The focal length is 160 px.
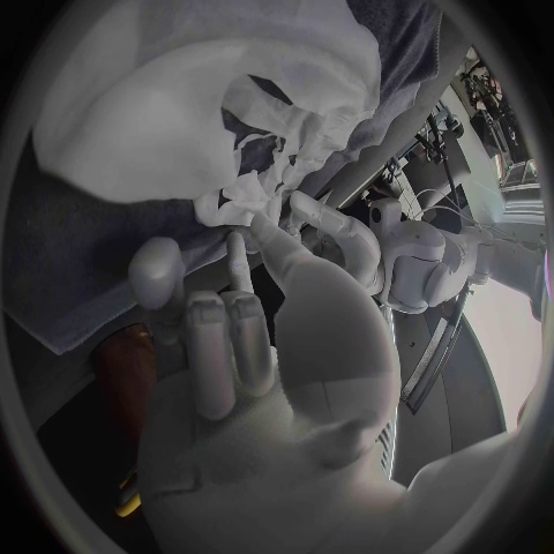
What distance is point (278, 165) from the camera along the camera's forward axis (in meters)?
0.10

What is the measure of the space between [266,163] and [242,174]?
1.7 cm

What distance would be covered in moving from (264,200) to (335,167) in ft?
0.38

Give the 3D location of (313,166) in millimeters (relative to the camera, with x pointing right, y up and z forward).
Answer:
(38, 81, 127)

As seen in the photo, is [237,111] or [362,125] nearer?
[237,111]

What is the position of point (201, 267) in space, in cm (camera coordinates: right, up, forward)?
(-7.5, 0.8, 15.5)

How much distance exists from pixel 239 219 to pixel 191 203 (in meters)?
0.05

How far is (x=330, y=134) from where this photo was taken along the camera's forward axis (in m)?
0.10

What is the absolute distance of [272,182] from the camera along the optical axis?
111 mm

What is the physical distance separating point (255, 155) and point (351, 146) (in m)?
0.12

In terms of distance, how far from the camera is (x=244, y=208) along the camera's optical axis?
11.5 centimetres

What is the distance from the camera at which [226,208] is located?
100mm

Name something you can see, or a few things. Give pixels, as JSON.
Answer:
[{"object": "mask", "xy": [196, 104]}]

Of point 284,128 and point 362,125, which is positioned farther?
point 362,125

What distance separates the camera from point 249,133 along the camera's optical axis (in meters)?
0.06

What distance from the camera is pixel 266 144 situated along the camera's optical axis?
77 millimetres

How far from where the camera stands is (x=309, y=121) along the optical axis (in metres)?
0.08

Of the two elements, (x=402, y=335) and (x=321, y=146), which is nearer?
(x=321, y=146)
